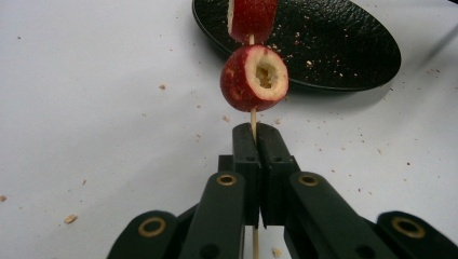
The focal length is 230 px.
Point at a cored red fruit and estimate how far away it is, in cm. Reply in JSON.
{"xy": [253, 82], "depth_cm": 7.9}
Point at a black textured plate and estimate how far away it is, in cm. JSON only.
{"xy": [334, 45], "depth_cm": 23.8}
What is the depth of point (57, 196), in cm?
11.6
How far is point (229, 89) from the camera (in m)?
0.087
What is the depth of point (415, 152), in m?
0.177
